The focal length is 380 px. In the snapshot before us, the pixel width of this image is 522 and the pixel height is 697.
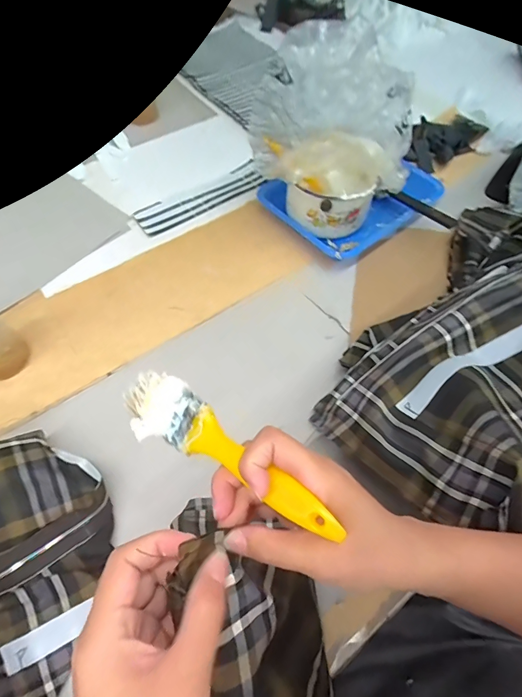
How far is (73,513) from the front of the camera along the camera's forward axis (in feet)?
1.247

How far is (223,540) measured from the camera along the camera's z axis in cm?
22.9

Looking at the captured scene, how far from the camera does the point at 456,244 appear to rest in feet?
1.866

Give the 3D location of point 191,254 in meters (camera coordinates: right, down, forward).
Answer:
(-0.107, -0.143, 0.586)

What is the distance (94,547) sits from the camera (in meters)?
0.380

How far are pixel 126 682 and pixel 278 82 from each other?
564 millimetres

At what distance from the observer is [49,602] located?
35.2cm

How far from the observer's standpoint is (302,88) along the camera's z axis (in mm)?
477

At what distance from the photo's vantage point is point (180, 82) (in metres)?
0.782

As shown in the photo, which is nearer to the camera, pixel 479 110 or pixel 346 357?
pixel 346 357

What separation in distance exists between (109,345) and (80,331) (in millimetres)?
43

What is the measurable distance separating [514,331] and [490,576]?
0.275 m

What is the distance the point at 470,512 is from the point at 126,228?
0.596 m

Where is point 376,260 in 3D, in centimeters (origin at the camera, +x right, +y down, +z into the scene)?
(21.4, -16.4, 71.2)

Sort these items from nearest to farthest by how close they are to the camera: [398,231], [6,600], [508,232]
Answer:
[6,600]
[508,232]
[398,231]

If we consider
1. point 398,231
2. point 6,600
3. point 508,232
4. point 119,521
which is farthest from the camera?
point 398,231

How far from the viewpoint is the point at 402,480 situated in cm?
34.4

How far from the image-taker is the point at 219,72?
0.796 m

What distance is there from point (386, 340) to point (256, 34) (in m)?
0.819

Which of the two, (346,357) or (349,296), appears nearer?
(346,357)

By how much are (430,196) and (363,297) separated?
0.216m

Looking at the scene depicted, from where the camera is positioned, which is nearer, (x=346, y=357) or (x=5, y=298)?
(x=346, y=357)

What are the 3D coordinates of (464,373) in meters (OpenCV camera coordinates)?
(0.201, 0.025, 0.379)
